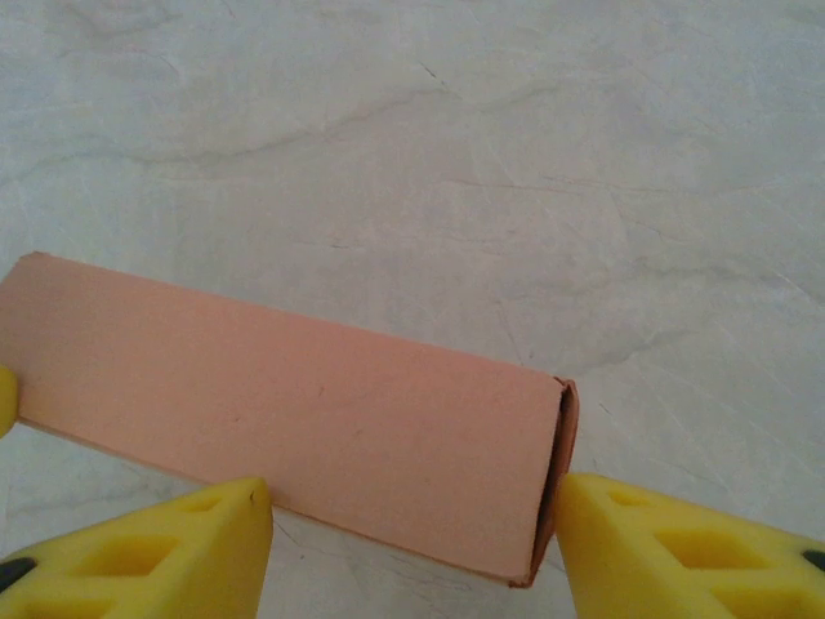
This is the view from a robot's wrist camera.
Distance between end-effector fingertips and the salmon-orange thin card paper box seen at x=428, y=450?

The salmon-orange thin card paper box seen at x=428, y=450 is 11 mm away.

